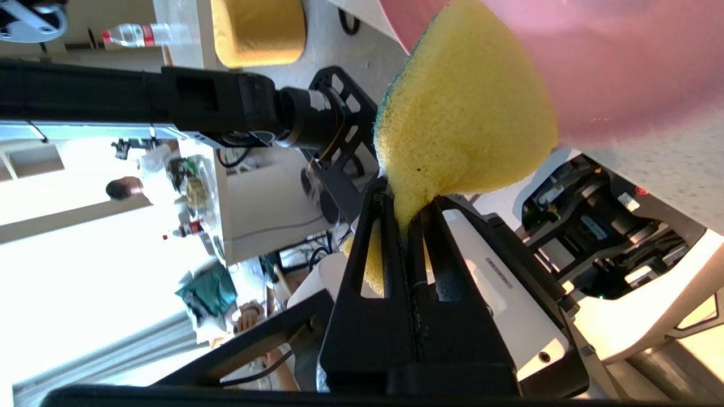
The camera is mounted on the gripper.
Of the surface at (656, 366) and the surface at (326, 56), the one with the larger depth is the surface at (326, 56).
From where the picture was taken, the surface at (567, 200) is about 0.95 m away.
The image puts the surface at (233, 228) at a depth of 1.63 m.
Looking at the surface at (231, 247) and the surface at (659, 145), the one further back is the surface at (231, 247).
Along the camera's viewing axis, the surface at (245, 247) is 1.70 m out.
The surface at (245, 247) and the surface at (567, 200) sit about 1.34 m from each other.
